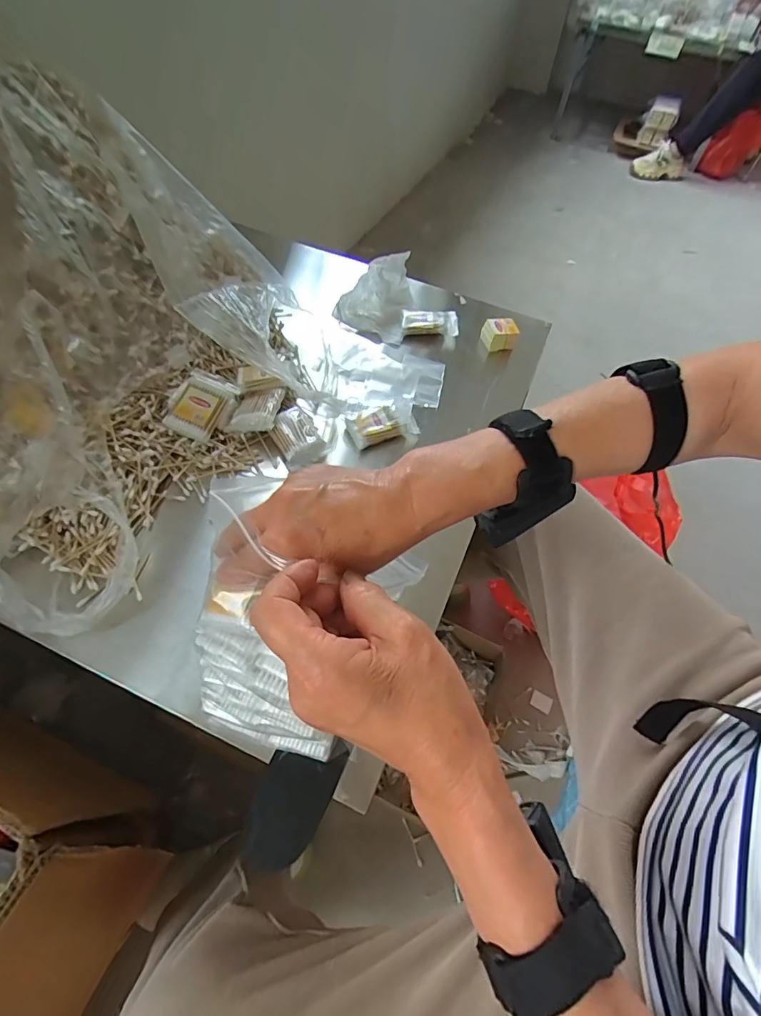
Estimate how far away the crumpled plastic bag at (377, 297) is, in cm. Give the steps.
Endpoints: (390, 254), (390, 344)
Real size ~ 14.6 cm
Size in the image = 344 - 254 = 90 px
Focal length ~ 480 px
Distance from the camera = focal length * real size / size in the image = 480 * 14.6 / 90 = 77.9 cm
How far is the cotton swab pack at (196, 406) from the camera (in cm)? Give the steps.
Endpoints: (216, 376), (184, 437)
Real size ~ 8.6 cm
Size in the image = sqrt((216 - 184)**2 + (437 - 376)**2) = 69 px
Distance from the camera = focal length * real size / size in the image = 480 * 8.6 / 69 = 59.8 cm
